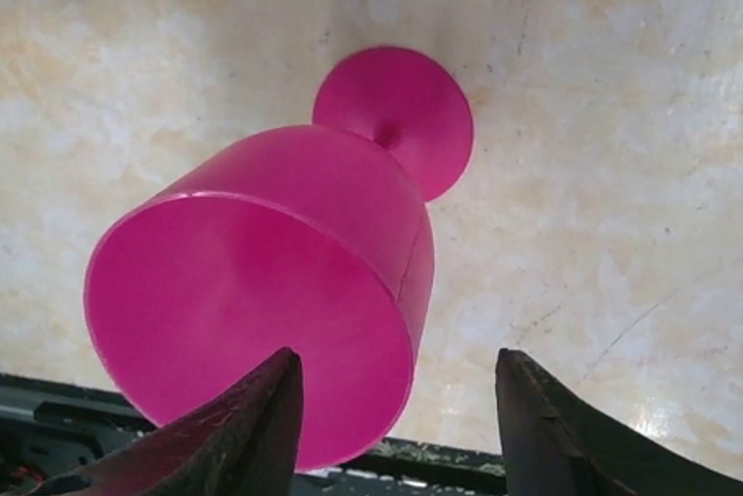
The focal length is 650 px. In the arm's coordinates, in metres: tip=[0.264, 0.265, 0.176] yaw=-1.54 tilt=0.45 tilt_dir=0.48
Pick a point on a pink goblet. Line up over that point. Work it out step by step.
Pink goblet: pixel (263, 307)
Going straight down, the gripper lands at: (401, 358)
Offset right in the image ≈ -0.057 m
Offset up in the image ≈ -0.020 m (measured parallel to the ground, though from here the point appears above the landing spot)
Image right, in the arm's axes = (cos(yaw), sin(yaw)) = (cos(-1.54), sin(-1.54)) = (0.031, -1.000)
Image up, in the arm's axes = (-sin(yaw), cos(yaw)) = (1.000, 0.031)
Move = offset right × image right + offset up × image up = -0.057 × (0.031, -1.000) + (-0.020) × (1.000, 0.031) = (-0.022, 0.056) m
Target = tip + move = (0.264, 0.265) + (-0.022, 0.056) = (0.242, 0.321) m
Length of the move = √((-0.022)² + 0.056²) = 0.060 m
Lined up before moving (within 0.02 m)? 0.060 ≥ 0.02, so no
